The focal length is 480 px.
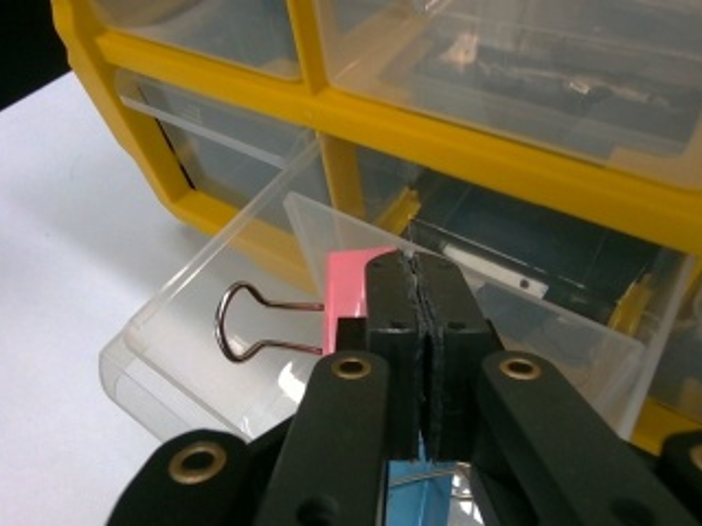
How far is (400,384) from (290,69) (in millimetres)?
117

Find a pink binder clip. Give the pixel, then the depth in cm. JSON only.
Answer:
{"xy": [349, 296], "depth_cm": 11.5}

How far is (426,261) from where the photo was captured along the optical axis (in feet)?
0.35

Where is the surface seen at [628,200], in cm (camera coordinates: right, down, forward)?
(6.8, -1.5, 11.4)

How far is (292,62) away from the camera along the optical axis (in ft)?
0.50

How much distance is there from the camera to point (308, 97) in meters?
0.16

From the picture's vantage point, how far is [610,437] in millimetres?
55

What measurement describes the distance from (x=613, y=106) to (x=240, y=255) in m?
0.11

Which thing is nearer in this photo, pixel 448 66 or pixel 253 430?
pixel 448 66

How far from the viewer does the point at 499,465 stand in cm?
6.7

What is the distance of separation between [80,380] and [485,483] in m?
0.23

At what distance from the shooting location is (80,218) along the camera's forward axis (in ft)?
1.05

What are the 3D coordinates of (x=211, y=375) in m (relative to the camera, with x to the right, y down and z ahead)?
(-0.067, 0.054, 0.232)

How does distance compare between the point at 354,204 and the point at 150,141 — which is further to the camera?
the point at 150,141

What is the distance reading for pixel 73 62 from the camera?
223mm

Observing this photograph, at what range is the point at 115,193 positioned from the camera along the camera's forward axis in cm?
33.3

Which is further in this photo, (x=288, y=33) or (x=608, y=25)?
(x=288, y=33)

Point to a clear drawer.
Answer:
(189, 292)

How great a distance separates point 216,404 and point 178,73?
14.3 centimetres
